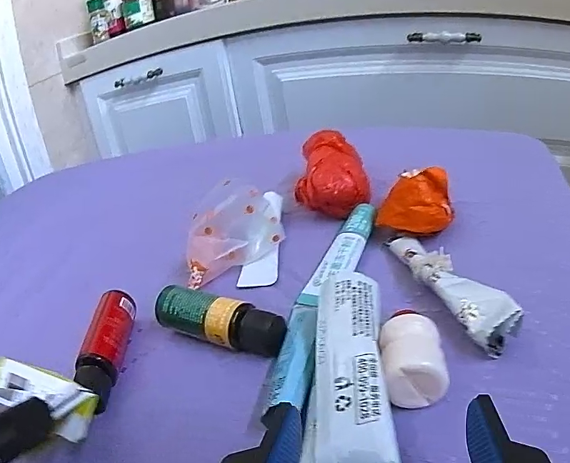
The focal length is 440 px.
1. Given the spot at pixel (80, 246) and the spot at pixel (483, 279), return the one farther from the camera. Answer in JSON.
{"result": "spot at pixel (80, 246)"}
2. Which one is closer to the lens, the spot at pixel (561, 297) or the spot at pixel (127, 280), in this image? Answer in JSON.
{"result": "spot at pixel (561, 297)"}
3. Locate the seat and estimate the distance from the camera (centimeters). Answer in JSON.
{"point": null, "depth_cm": null}
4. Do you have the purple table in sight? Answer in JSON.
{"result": true}
